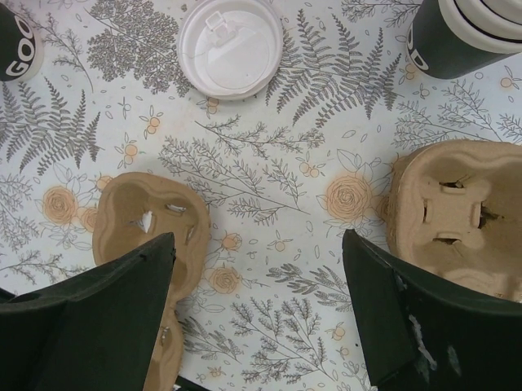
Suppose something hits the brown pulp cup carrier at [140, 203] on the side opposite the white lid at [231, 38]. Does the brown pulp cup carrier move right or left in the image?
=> Right
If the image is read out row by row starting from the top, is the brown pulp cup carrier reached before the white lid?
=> No
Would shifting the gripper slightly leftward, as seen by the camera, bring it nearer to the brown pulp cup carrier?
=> Yes
